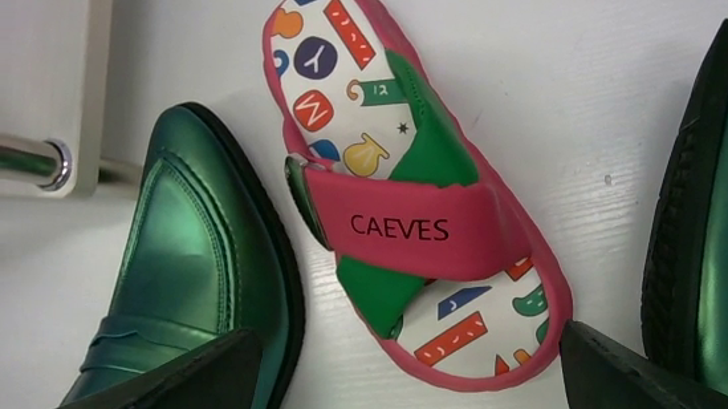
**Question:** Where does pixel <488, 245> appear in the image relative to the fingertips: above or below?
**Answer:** above

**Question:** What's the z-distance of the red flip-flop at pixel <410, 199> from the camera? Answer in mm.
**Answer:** 220 millimetres

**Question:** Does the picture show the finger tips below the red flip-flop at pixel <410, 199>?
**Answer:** yes

